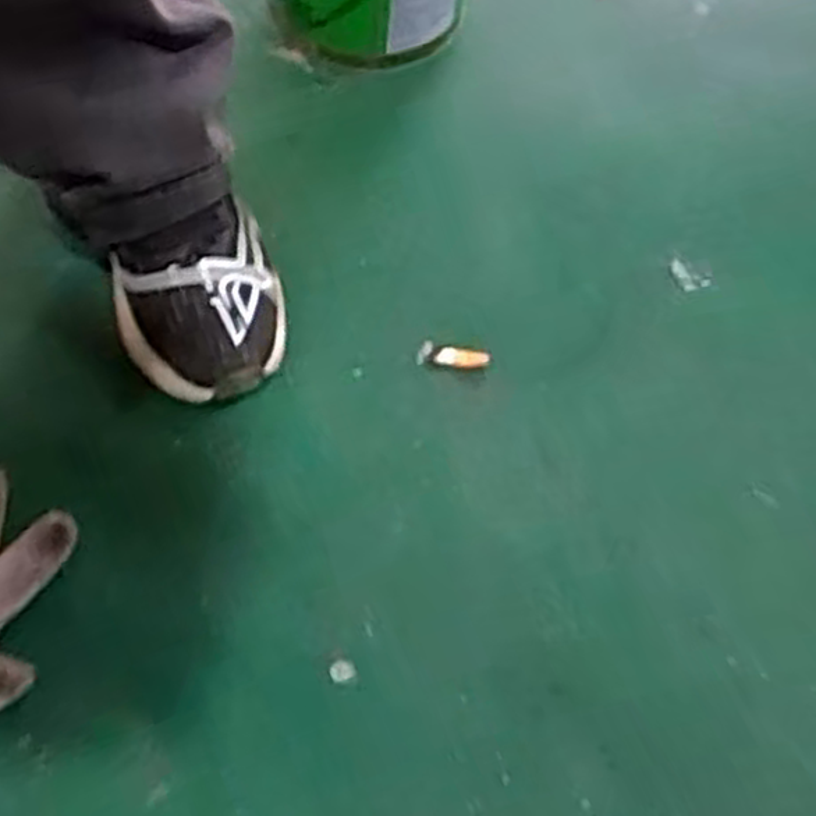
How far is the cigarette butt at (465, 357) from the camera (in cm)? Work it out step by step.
Edge pixels: (433, 354), (490, 362)
Real size ≈ 3.8 cm
Size in pixels = √((490 - 433)² + (362 - 354)²) = 58 px
Focal length ≈ 1050 px
Distance from the camera = focal length · real size / size in pixels = 1050 · 3.8 / 58 = 68.8 cm
